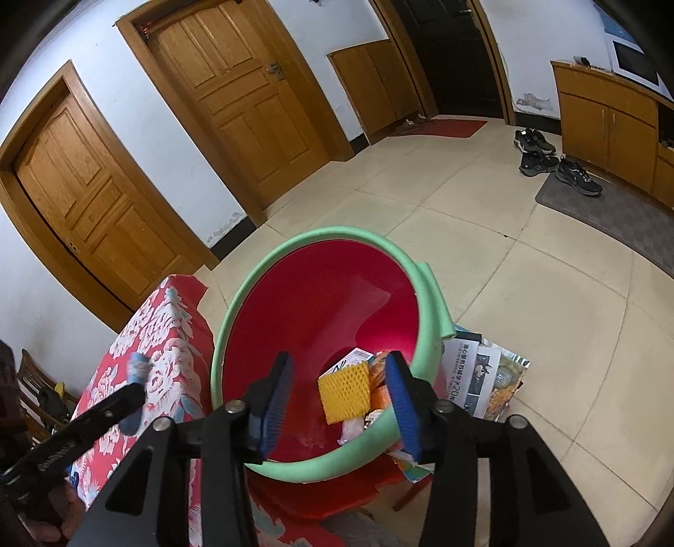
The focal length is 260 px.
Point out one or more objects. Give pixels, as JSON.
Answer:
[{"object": "yellow foam net", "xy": [343, 393]}]

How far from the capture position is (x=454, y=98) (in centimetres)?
166.9

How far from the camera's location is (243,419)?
0.241 ft

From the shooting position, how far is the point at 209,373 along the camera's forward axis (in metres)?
0.273

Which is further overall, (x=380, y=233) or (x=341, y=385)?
(x=380, y=233)

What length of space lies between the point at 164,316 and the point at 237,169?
5.547 feet

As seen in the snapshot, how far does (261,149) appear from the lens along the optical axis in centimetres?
167.3

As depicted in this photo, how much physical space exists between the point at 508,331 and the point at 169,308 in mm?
784

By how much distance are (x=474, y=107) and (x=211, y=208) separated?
2288 mm

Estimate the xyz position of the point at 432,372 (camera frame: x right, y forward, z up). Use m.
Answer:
(0.062, 0.157, -0.052)

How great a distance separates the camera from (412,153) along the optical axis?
1.541 m

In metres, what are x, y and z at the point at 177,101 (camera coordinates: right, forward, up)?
(-0.972, 1.016, 1.167)

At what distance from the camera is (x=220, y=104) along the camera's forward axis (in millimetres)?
1322

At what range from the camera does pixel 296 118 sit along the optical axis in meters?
1.687

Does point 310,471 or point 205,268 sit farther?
point 205,268

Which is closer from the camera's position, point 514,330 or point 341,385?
point 341,385

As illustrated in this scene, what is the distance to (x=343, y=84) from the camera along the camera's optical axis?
1517mm

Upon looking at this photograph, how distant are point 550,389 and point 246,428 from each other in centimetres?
70.7
